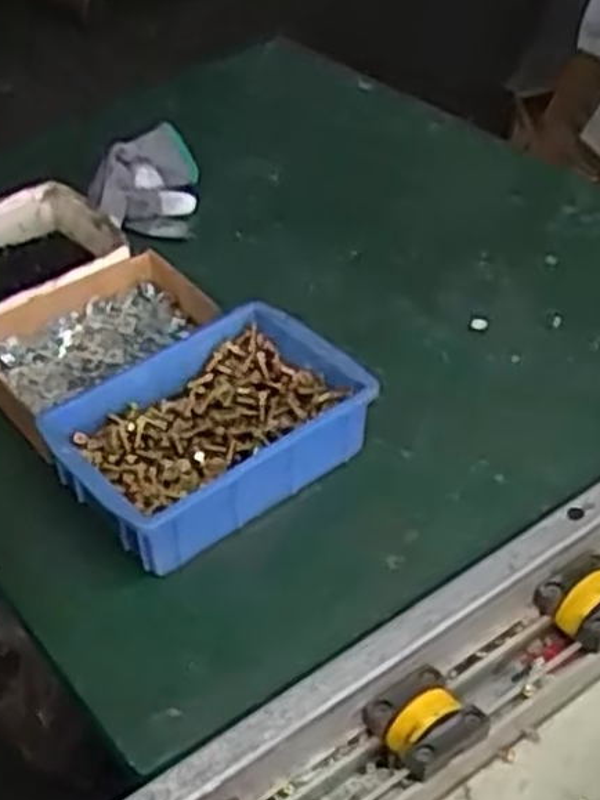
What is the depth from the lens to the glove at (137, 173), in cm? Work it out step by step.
Edges: (161, 122), (161, 239)
Physical size across the line of sight: about 10.9 cm
Size in pixels = 239 - 122 = 117 px
Focal length: about 1000 px
Distance = focal length * physical size / size in pixels = 1000 * 10.9 / 117 = 93.2 cm
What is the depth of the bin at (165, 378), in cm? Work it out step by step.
Edges: (91, 505), (340, 349)
Physical size across the line of sight: about 20.3 cm
Size in pixels = sqrt((340 - 91)^2 + (505 - 349)^2) = 294 px
Distance = focal length * physical size / size in pixels = 1000 * 20.3 / 294 = 69.0 cm
